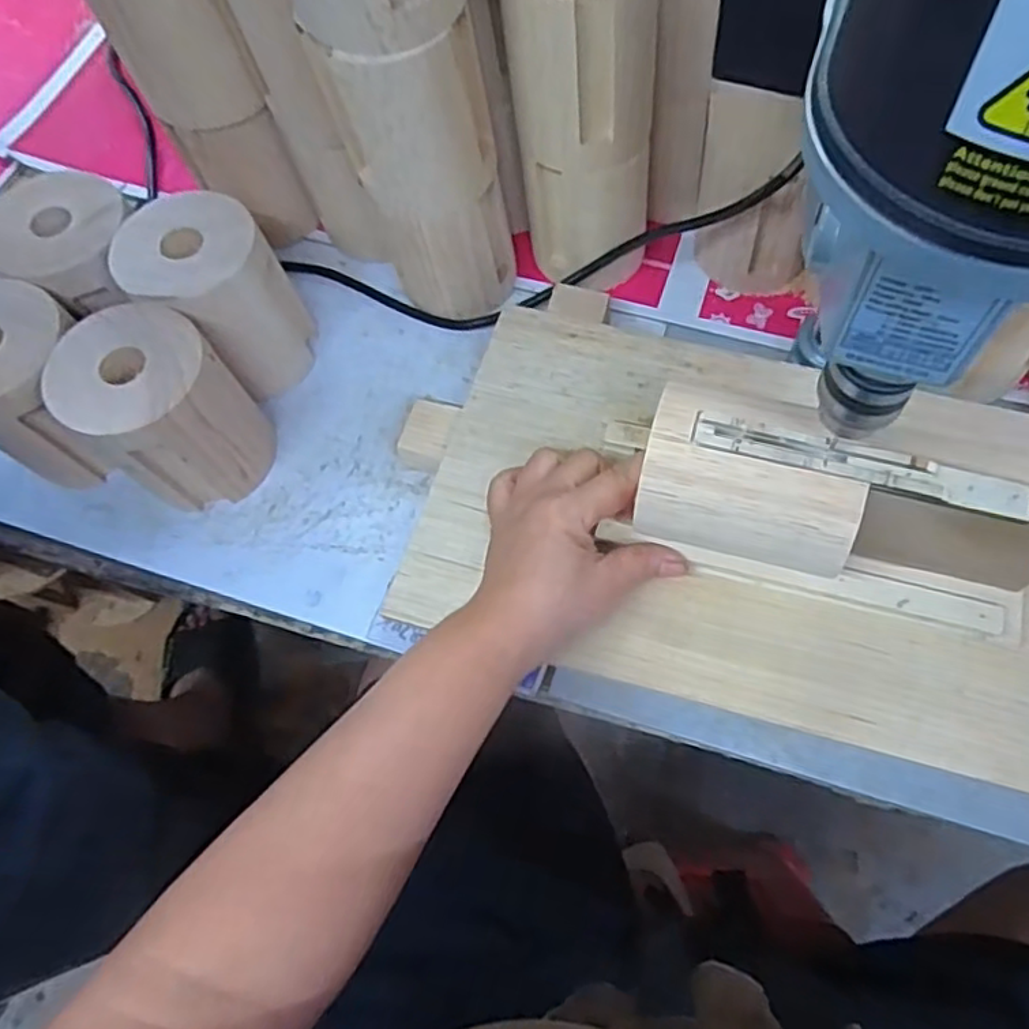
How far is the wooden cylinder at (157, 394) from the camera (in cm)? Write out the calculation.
Edges: (69, 329), (260, 484)
Real span ≈ 14.0 cm
Span in the image = √((260 − 69)² + (484 − 329)²) = 246 px
Focal length ≈ 760 px
Depth = focal length × real span ÷ span in the image = 760 × 14.0 ÷ 246 = 43.3 cm
